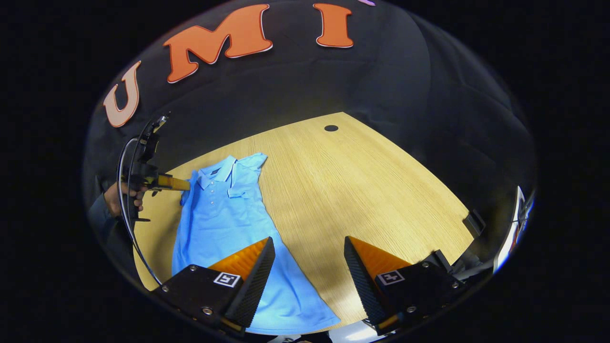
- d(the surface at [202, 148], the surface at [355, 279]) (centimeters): 70.4
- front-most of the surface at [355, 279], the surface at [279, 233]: surface at [355, 279]
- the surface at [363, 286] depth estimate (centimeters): 7.0
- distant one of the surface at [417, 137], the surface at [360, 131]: surface at [417, 137]
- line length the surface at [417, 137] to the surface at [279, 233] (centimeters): 76.2
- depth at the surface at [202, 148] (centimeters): 54.3
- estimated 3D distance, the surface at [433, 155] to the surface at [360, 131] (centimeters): 50.3
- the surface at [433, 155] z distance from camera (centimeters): 60.0
